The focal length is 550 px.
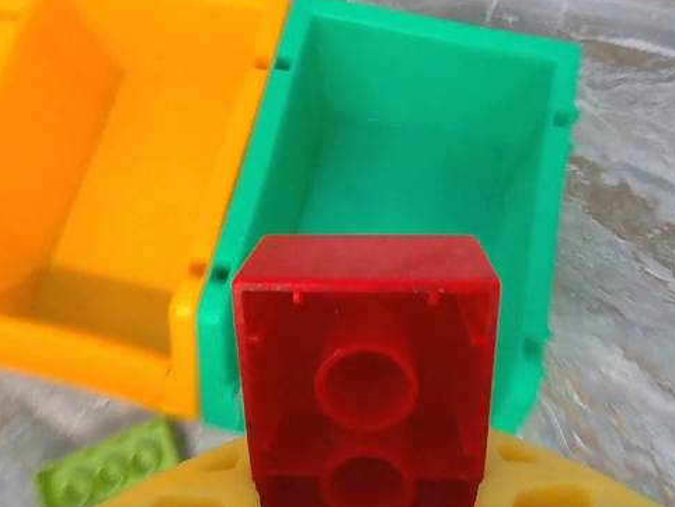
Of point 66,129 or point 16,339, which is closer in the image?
point 16,339

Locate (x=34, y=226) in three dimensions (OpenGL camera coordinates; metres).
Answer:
(-0.146, 0.013, -0.269)

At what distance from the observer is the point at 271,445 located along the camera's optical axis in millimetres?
66

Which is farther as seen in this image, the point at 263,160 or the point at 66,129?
the point at 66,129

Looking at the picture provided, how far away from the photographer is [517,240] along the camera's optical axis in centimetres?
21.8

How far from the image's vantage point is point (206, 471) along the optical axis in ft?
0.258

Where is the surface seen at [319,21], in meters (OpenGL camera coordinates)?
(-0.007, 0.096, -0.228)

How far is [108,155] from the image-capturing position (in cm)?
30.1

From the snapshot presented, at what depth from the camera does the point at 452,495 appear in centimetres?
6.8

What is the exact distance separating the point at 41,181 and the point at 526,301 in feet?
0.748

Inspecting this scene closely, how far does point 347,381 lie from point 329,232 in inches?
8.58

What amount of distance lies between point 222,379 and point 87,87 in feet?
0.569

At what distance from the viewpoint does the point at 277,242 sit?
0.075m

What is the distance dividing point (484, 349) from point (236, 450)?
4.3 cm

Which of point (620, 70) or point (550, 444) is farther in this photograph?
point (620, 70)

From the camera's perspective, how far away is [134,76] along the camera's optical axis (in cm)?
30.9

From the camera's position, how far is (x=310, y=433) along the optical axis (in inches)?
2.60

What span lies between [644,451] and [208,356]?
0.655 ft

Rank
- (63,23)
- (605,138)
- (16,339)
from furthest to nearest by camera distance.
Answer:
(605,138) > (63,23) > (16,339)

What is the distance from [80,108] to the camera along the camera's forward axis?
0.282 metres

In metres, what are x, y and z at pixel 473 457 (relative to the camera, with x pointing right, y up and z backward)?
(0.017, -0.025, -0.065)

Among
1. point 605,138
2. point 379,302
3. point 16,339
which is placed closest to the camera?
point 379,302

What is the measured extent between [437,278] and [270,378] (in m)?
0.022
